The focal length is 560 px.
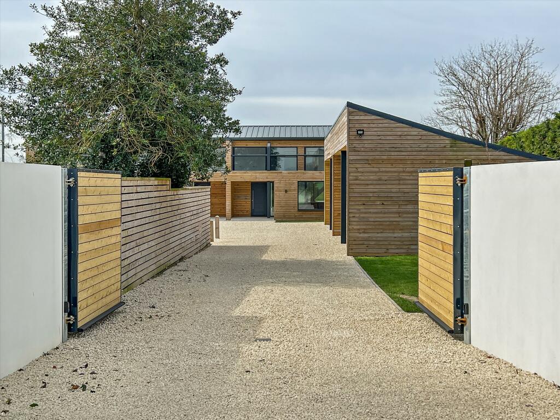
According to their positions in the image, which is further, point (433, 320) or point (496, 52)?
point (496, 52)

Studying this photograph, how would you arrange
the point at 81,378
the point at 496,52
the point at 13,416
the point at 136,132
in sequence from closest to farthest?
1. the point at 13,416
2. the point at 81,378
3. the point at 136,132
4. the point at 496,52

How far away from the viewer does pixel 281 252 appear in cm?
1436

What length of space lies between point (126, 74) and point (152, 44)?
2.60ft

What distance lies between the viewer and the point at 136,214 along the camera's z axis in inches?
363

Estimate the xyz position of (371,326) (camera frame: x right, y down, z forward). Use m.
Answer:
(1.06, 1.35, 6.48)

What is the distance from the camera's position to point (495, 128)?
2412cm

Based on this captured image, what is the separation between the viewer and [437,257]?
256 inches

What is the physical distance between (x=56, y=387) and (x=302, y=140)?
2519 cm

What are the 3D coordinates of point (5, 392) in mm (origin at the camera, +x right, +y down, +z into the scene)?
(-2095, 1395, 4258)

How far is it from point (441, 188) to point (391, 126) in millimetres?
7311

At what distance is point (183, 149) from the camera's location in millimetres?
11414

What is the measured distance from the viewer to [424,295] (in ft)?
23.4

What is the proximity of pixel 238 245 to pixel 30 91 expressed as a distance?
286 inches

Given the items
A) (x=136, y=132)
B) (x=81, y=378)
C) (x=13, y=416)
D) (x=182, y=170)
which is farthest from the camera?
(x=182, y=170)

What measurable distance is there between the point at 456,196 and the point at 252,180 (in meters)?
23.1

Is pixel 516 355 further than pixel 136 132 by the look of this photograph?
No

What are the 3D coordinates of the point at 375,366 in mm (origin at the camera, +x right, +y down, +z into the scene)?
(855, 1391, 4977)

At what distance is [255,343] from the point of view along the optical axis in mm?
5723

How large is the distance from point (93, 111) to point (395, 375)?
8713 mm

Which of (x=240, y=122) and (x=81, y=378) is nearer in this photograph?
(x=81, y=378)

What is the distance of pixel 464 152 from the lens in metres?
13.3

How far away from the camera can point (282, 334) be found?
20.0 ft
